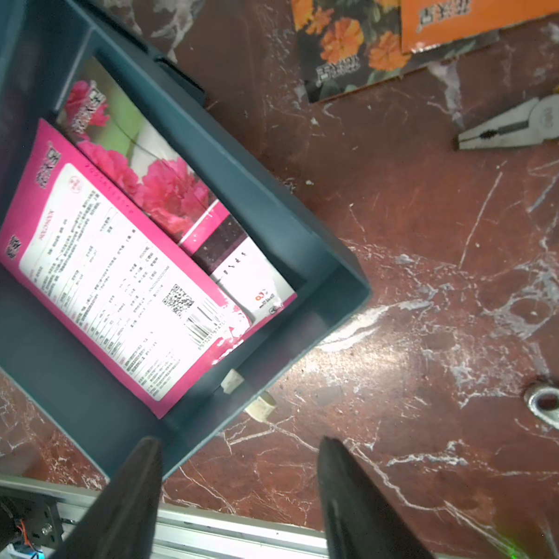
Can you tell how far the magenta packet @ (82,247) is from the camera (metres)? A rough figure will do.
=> approximately 0.21 m
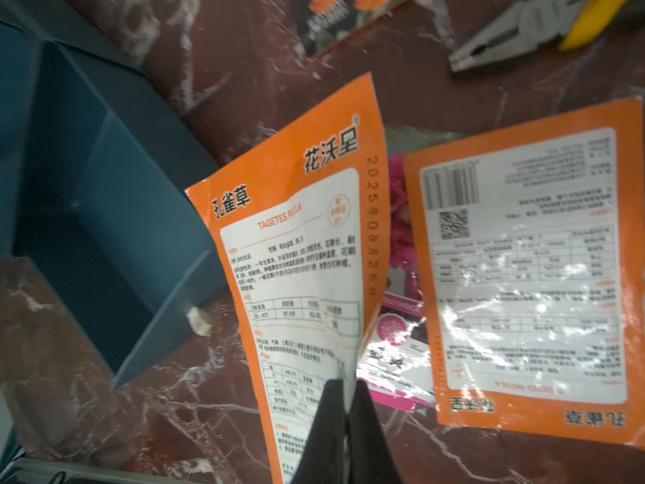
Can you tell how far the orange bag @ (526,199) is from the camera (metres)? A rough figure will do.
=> approximately 0.15 m
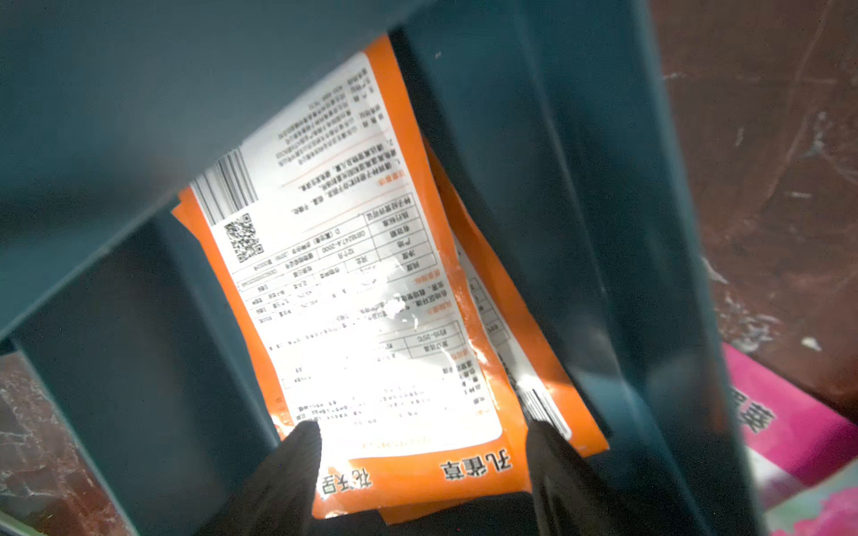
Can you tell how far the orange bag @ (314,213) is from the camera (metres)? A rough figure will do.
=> approximately 0.12 m
